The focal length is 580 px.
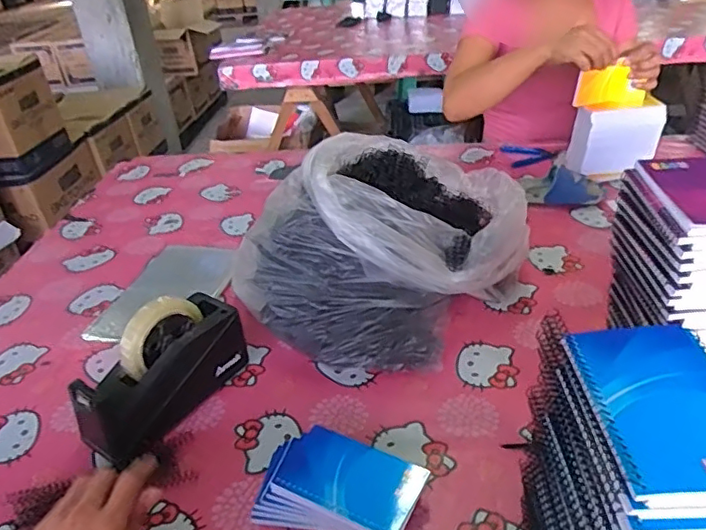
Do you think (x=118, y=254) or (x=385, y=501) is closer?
(x=385, y=501)

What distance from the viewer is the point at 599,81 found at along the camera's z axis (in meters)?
1.09

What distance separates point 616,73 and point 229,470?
38.01 inches

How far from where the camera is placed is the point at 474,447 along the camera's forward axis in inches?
24.97

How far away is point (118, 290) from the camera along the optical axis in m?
0.97

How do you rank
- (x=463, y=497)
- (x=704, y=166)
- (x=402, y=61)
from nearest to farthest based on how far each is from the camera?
1. (x=704, y=166)
2. (x=463, y=497)
3. (x=402, y=61)

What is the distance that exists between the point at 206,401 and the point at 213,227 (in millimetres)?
503

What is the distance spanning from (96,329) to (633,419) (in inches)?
30.02

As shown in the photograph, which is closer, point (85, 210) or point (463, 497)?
point (463, 497)

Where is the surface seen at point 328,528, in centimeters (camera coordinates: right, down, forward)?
(-2.3, 25.0, 54.9)

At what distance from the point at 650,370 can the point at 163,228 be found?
977 mm

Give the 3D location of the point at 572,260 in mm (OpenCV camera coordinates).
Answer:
(353, -7, 931)

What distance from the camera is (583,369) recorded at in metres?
0.38

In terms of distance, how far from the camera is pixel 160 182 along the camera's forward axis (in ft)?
4.54

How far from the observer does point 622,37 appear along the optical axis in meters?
1.30

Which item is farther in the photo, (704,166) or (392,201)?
(392,201)

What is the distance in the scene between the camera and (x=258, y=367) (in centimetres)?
77.3

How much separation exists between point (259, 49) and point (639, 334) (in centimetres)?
248.4

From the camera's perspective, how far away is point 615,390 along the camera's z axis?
363mm

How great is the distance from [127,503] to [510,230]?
0.56 meters

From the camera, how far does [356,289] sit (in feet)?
2.36

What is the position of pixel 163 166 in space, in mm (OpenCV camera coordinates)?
(-474, -246, 1449)

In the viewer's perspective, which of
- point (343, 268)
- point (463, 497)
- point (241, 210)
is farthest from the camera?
point (241, 210)
